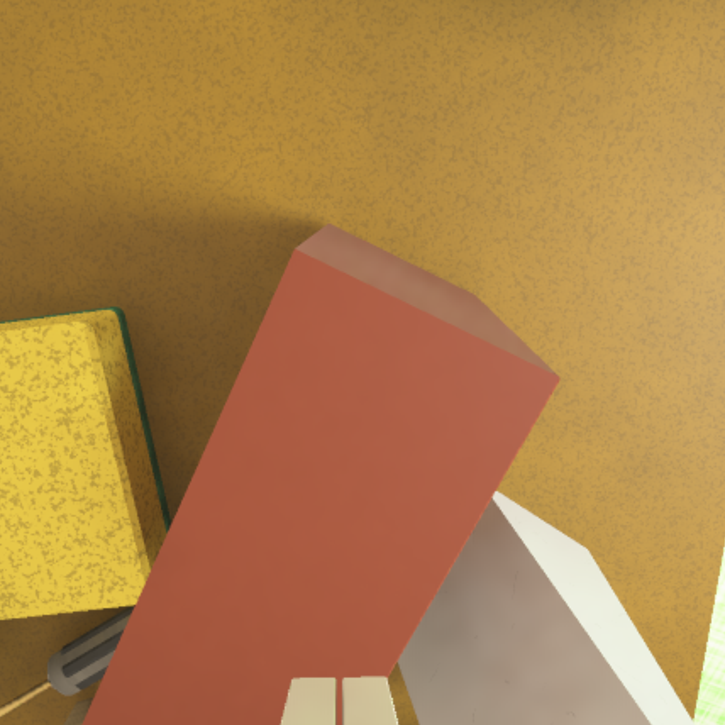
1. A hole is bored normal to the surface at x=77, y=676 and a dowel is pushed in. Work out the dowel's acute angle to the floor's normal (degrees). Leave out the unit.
7
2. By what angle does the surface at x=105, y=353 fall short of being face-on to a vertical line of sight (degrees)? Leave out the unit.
88
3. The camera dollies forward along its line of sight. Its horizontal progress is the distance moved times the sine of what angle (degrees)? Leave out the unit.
13
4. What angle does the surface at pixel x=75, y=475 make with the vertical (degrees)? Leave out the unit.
90
